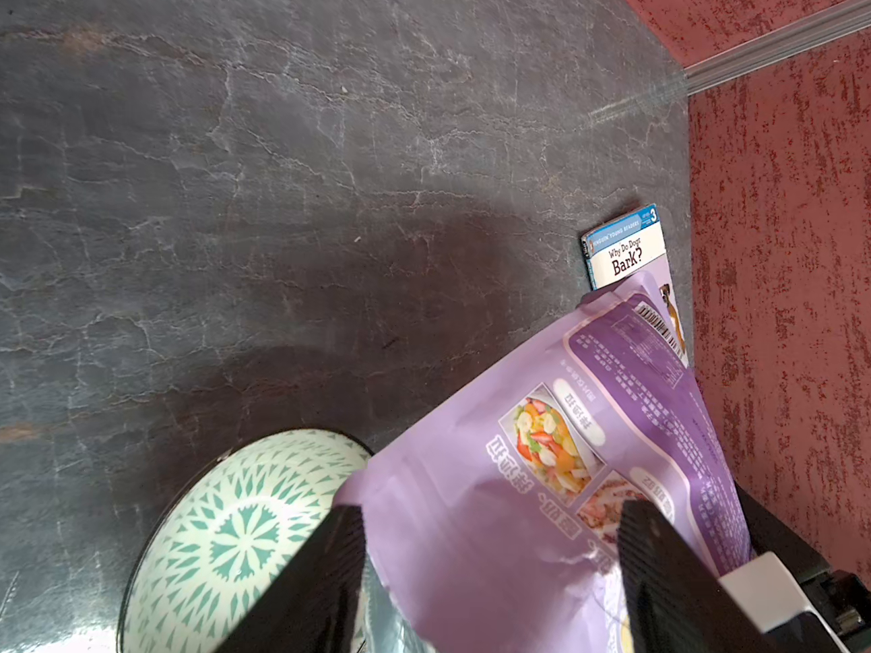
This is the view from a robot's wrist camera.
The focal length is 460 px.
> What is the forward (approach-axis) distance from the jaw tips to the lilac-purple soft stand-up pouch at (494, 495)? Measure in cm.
5.1 cm
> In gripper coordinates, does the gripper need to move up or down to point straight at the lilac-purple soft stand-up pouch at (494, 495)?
down
